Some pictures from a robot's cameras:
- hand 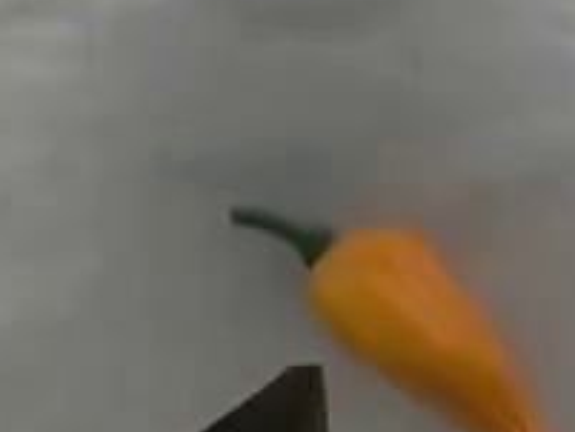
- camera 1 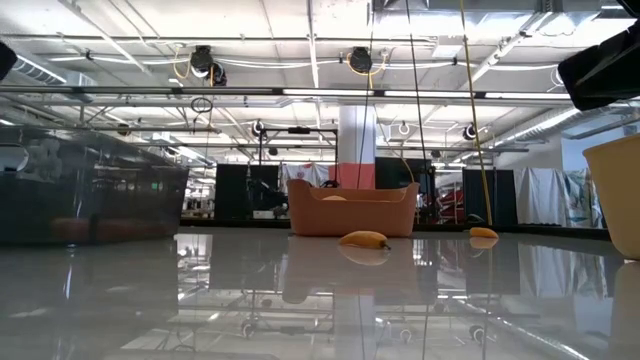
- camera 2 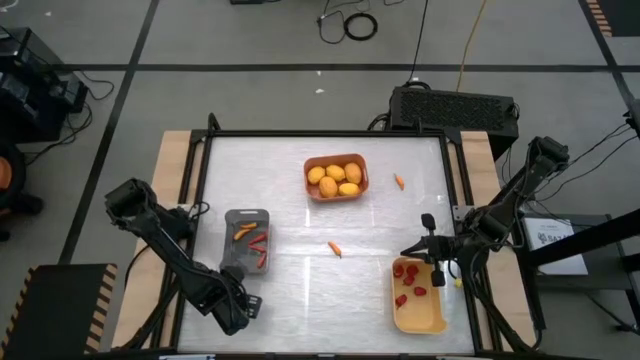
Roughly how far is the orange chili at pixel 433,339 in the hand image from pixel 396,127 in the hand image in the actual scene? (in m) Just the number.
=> 0.027
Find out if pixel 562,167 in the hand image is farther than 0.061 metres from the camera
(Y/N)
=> Y
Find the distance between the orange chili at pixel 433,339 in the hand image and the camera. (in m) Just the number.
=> 0.115
